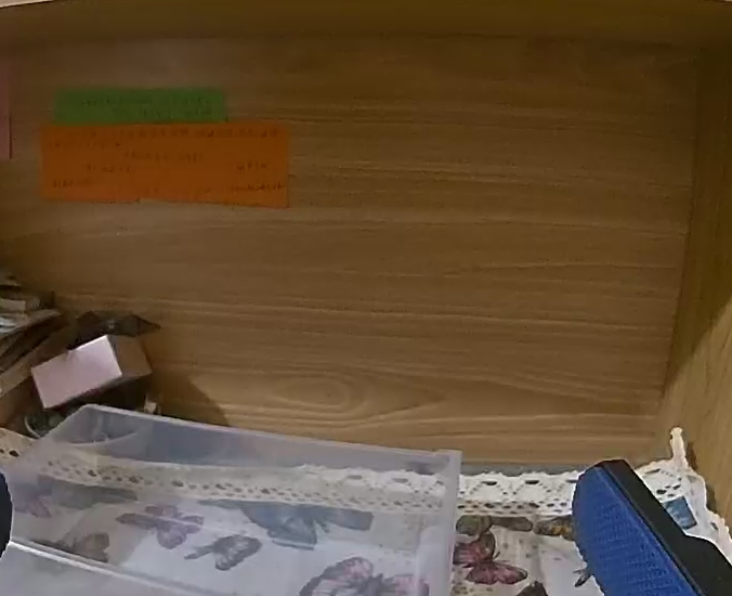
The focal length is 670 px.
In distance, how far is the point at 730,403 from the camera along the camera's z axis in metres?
0.397

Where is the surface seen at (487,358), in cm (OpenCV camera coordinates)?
(9.7, 4.7, 52.3)

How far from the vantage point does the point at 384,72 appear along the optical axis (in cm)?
46.6

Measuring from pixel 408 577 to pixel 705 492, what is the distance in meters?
0.201

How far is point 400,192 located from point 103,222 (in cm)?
23.6

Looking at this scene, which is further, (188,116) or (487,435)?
(487,435)

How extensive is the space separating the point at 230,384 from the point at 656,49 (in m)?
0.427

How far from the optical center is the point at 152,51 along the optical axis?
0.465m

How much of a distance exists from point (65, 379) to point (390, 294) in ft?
0.835

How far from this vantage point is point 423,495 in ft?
1.525

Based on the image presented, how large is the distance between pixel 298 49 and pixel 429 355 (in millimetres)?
254

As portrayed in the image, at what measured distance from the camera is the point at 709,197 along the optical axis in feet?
1.448

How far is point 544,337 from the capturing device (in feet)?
1.693

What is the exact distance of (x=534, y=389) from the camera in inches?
20.80

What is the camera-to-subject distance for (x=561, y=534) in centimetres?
43.0

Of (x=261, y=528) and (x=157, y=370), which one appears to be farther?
(x=157, y=370)

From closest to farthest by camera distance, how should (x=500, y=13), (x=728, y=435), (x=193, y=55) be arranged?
(x=500, y=13)
(x=728, y=435)
(x=193, y=55)

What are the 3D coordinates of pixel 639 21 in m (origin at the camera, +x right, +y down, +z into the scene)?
(0.157, -0.152, 0.331)

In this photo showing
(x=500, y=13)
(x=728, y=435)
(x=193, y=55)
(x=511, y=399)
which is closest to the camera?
(x=500, y=13)

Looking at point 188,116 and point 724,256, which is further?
point 188,116

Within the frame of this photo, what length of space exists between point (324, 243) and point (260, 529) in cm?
21.4

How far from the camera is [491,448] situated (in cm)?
54.3

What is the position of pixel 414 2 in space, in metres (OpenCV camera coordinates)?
(0.027, -0.148, 0.315)
